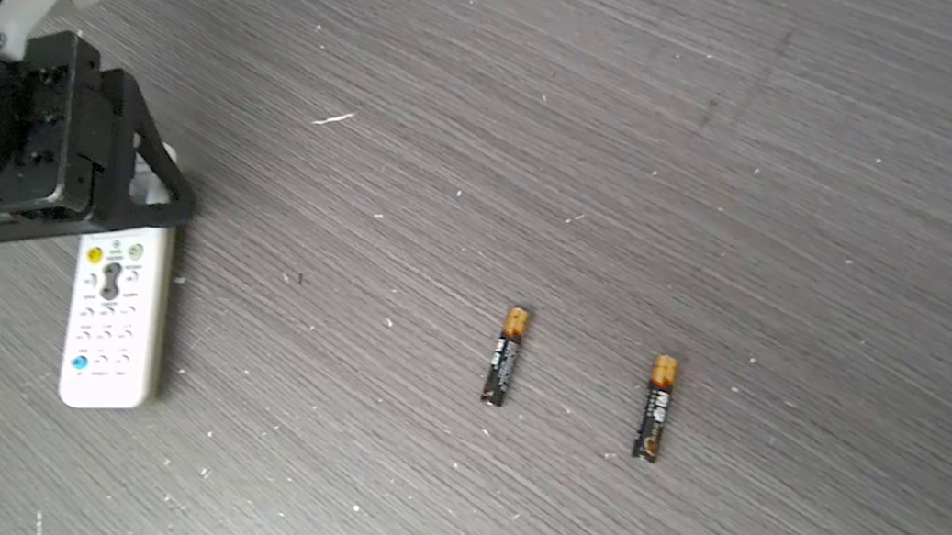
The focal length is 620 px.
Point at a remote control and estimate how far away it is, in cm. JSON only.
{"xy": [108, 347], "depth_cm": 31.2}
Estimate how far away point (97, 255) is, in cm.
32.3
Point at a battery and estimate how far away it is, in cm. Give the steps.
Pixel: (646, 446)
Edges: (643, 457), (668, 356)
Apparent size = sqrt((668 - 643)^2 + (457 - 356)^2) = 104 px
Actual size: about 4.2 cm
Distance = focal length * actual size / apparent size = 620 * 4.2 / 104 = 25.0 cm
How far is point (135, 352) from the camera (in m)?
0.31
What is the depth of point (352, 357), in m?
0.30
